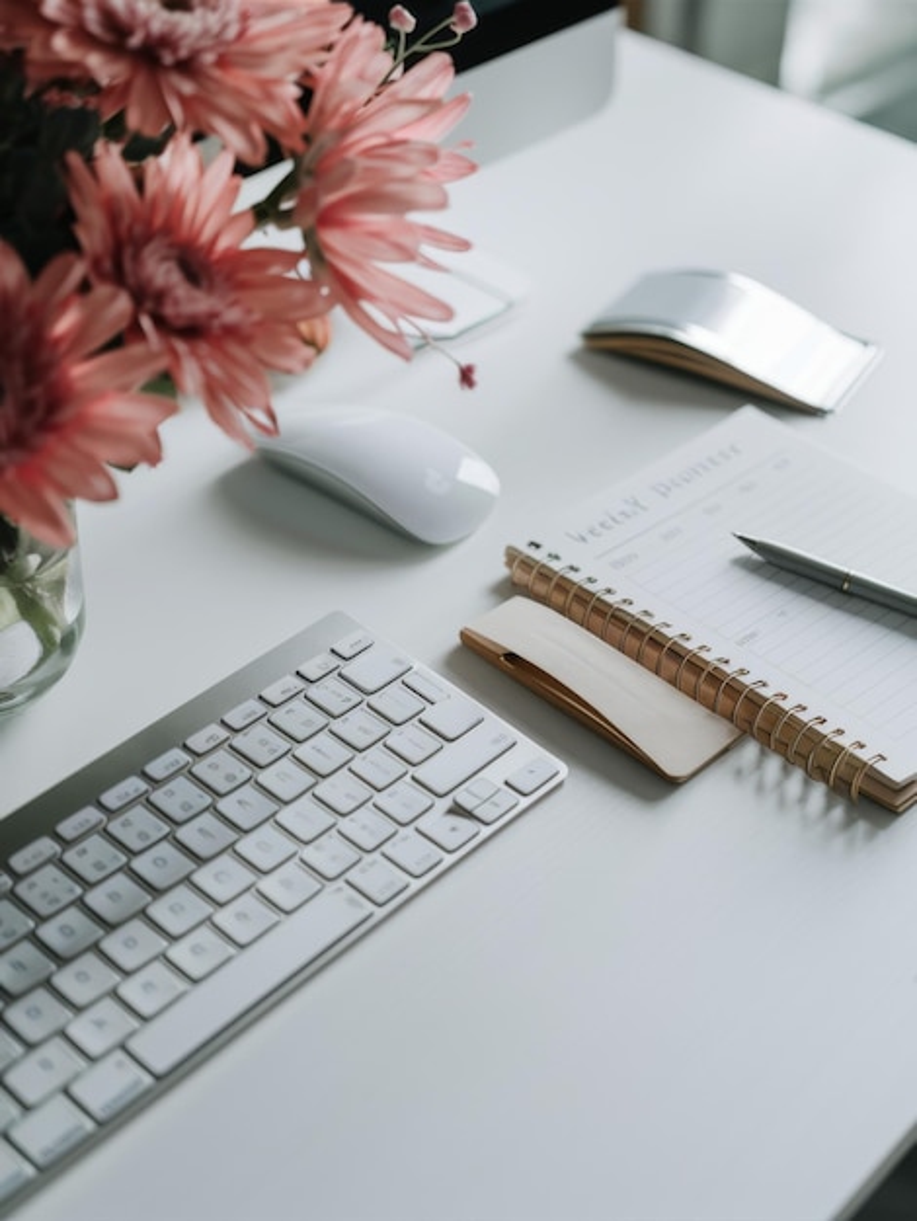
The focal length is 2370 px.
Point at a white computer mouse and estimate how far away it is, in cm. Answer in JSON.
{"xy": [389, 469], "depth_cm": 94.8}
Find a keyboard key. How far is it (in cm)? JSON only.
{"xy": [246, 980], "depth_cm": 76.2}
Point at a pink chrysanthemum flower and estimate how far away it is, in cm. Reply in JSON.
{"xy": [377, 178], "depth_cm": 70.5}
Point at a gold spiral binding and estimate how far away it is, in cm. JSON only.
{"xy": [701, 671], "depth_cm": 86.7}
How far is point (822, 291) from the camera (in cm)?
112.6
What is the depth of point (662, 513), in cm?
94.5
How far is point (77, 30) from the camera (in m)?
0.664
